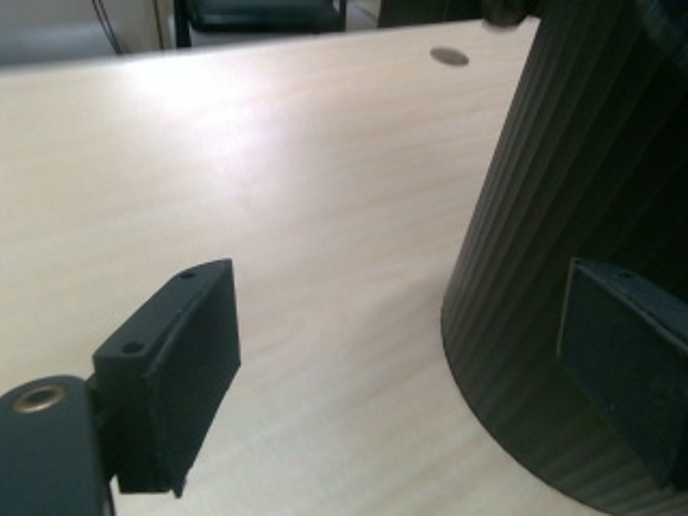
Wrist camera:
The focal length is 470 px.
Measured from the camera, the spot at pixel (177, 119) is 40.7cm away.
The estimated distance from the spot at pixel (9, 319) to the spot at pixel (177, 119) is 21.7cm.
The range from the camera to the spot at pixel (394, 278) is 31.5cm.
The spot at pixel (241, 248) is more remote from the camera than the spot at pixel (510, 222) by 11.7cm.
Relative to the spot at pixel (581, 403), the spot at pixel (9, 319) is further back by 6.7cm.
